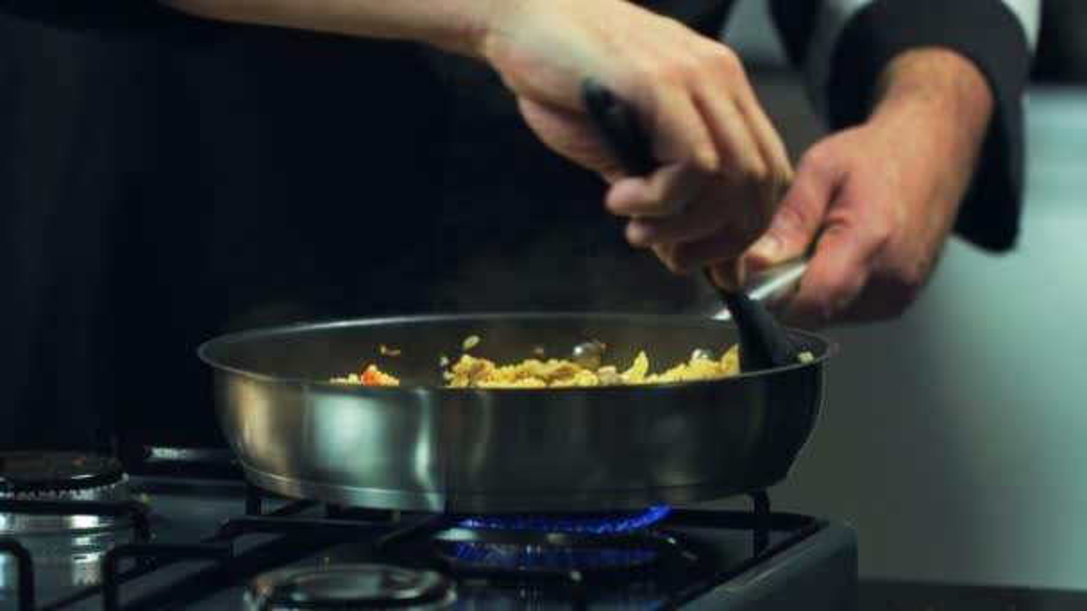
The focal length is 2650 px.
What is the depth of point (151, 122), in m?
1.715
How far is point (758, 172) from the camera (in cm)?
119.0
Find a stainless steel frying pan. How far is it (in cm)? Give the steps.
Position in the image: (505, 422)
Edge pixels: (220, 411), (810, 422)
Size in pixels = sqrt((810 - 220)**2 + (422 - 411)**2) = 590 px
Physical size ~ 25.0 cm
Distance from the camera = focal length * physical size / size in pixels = 2650 * 25.0 / 590 = 112.3 cm
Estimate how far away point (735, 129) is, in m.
1.174
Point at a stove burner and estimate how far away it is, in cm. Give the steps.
Position in the image: (553, 551)
Edge pixels: (435, 551), (685, 552)
Size in pixels = sqrt((685 - 435)**2 + (552 - 551)**2) = 250 px
Physical size ~ 10.8 cm
Distance from the camera = focal length * physical size / size in pixels = 2650 * 10.8 / 250 = 114.5 cm
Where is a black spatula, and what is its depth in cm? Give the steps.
Position in the image: (642, 161)
Edge pixels: (589, 79), (782, 365)
Size in pixels = sqrt((782 - 589)**2 + (365 - 79)**2) = 345 px
Physical size ~ 15.2 cm
Distance from the camera = focal length * physical size / size in pixels = 2650 * 15.2 / 345 = 116.8 cm
